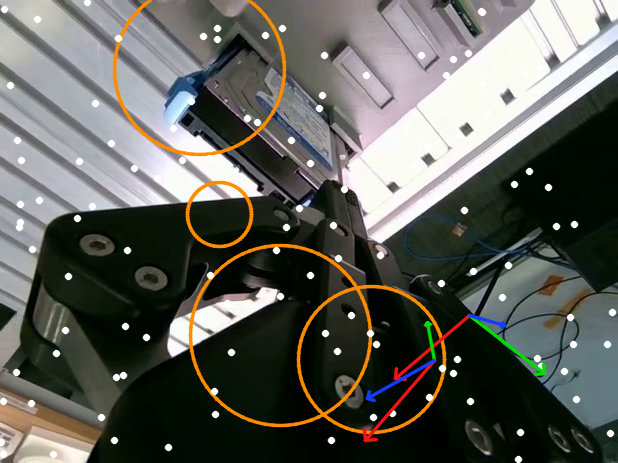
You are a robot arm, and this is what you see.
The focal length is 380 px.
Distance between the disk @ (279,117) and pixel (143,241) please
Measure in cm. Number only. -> 14.1
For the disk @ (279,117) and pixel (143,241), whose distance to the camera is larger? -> disk @ (279,117)
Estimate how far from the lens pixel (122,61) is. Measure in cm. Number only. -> 29.9
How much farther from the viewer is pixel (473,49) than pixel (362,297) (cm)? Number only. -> 19.3
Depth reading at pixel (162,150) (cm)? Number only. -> 33.9
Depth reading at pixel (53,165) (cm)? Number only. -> 34.6
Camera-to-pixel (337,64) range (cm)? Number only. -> 28.2
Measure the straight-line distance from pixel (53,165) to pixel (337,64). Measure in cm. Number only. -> 27.0
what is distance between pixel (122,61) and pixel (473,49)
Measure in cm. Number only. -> 27.1
